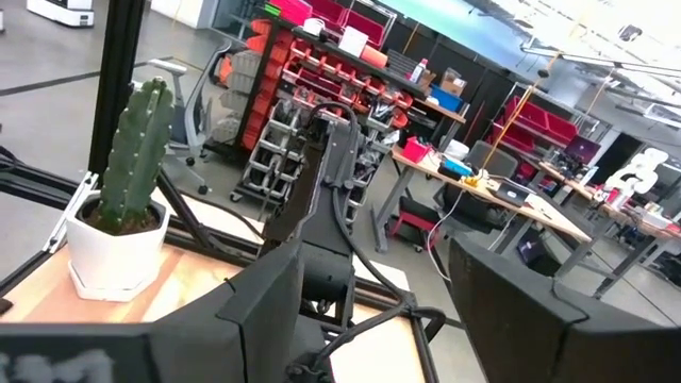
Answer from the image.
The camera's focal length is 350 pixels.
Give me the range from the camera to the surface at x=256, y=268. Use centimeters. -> approximately 8.1 centimeters
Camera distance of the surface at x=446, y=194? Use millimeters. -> approximately 3074 millimeters
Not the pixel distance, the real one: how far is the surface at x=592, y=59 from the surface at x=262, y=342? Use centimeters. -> approximately 591.5 centimeters
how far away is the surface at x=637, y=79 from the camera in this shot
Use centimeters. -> approximately 465.7 centimeters
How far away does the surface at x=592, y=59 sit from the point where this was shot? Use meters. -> approximately 4.567 meters
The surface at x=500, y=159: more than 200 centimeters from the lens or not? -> yes
